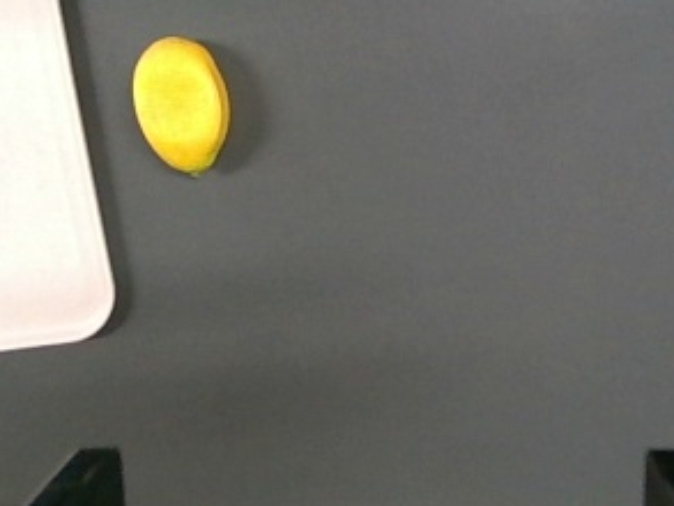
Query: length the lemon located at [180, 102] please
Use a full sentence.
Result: The real-world length of the lemon located at [180, 102] comes to approximately 84 mm.
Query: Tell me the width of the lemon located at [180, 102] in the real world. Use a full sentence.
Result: The width across the lemon located at [180, 102] works out to 56 mm.
